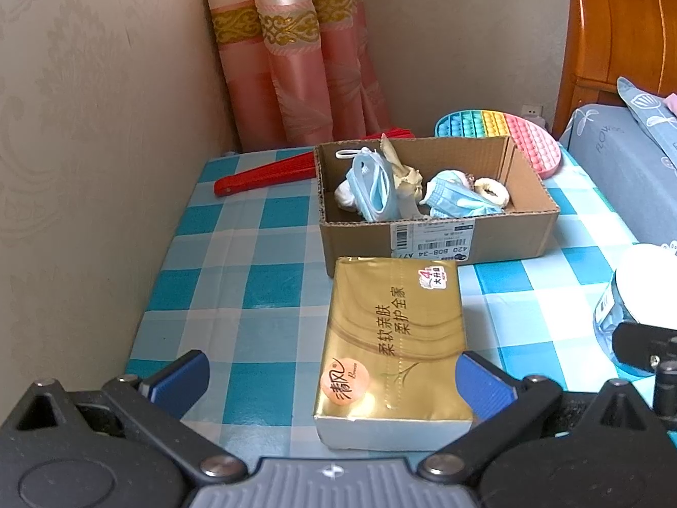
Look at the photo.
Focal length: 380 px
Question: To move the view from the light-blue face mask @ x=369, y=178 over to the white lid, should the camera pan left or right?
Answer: Right.

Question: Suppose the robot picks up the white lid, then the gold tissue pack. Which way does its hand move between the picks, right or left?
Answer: Left.

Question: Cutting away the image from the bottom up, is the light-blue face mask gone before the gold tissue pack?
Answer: No.

